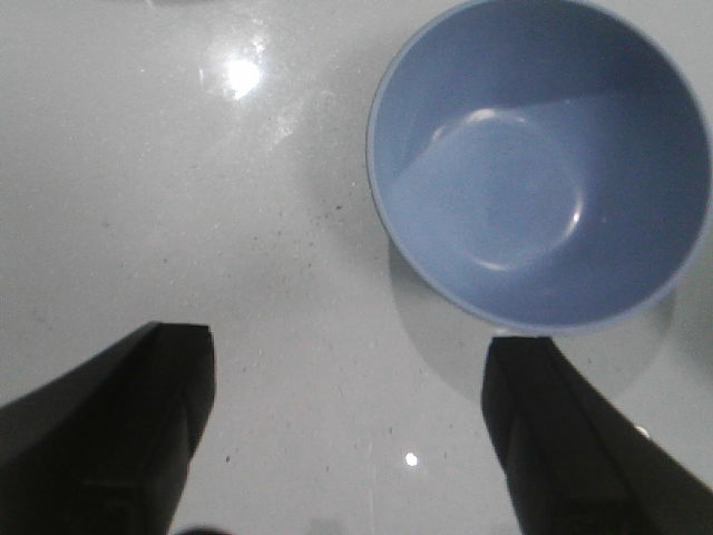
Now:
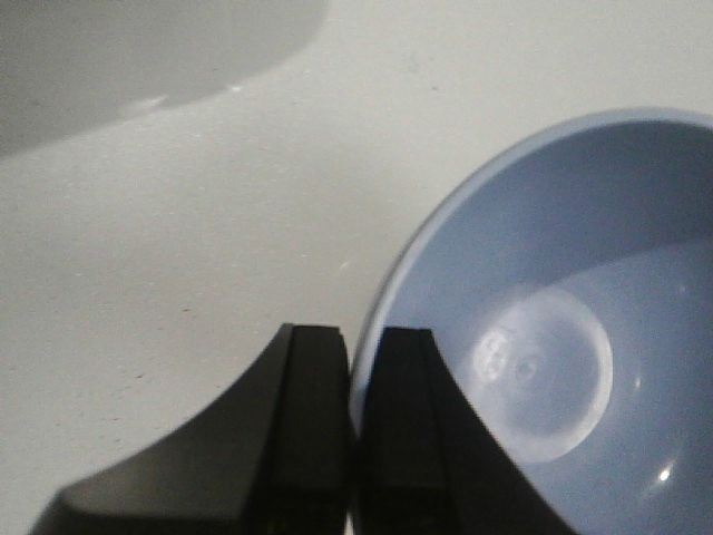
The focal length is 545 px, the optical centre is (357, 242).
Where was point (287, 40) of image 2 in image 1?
out of view
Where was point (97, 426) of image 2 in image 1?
[288, 247]
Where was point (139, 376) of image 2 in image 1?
[335, 208]
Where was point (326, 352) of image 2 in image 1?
on the gripper
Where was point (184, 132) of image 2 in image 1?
out of view
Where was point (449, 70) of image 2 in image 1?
out of view
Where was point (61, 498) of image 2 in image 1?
on the gripper
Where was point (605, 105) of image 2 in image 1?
out of view
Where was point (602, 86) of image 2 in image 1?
out of view
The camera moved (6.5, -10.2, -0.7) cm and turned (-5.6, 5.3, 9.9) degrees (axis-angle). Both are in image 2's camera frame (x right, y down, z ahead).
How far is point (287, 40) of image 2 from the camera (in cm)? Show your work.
Same point in image 1: out of view, so can't triangulate
Depth by eye ~ 28.7 cm
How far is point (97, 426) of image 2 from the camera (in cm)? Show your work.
Same point in image 1: (288, 247)
Lens distortion: small
With the camera's turn undone = (288, 247) rotated by (5.6, -5.3, -9.9) degrees = (233, 210)
Disparity in y = 210 - 426 = -216 px
Pixels from centre = 210 - 242 = -32 px
Depth = (focal length * move down - pixels from centre * move ahead) / disparity = (545 * (-10.2) - (-32) * (-0.7)) / (-216) = (-5559 - 22.4) / (-216) = -5581.4 / (-216) = 25.8 cm
